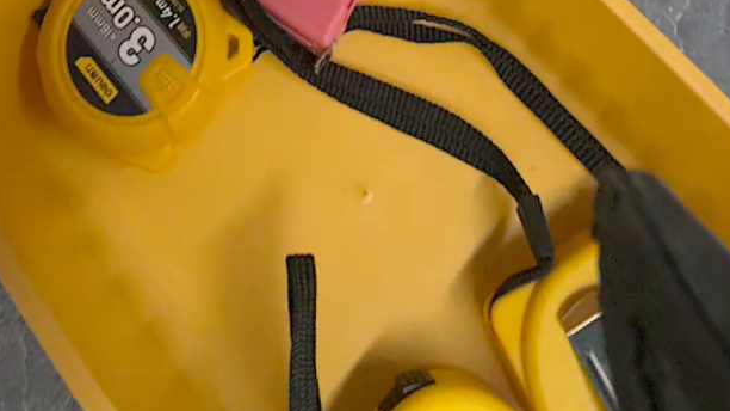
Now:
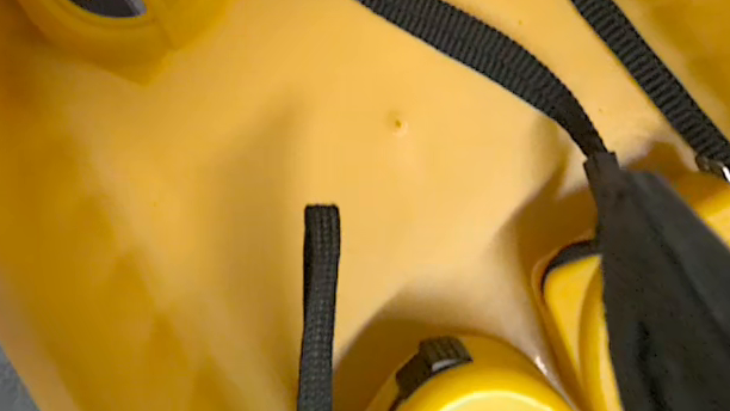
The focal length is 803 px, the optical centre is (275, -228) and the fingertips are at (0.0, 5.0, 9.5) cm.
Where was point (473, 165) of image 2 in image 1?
[430, 225]
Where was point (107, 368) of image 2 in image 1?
[137, 407]
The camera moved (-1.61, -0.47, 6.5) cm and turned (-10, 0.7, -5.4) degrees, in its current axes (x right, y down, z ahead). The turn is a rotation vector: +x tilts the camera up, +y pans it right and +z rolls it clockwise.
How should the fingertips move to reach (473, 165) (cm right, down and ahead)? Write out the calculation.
Same point in image 1: (430, 225)
Lens distortion: small, but non-square pixels can throw off triangulation
Estimated depth: about 20.8 cm
Right of the camera: about 5.1 cm
Down from the camera: about 9.6 cm
Offset = (right, down, depth) - fingertips = (5.1, 9.6, 20.8) - (0.0, 5.0, 9.5) = (5.1, 4.6, 11.3) cm
If I closed now, would that point be between the fingertips? no
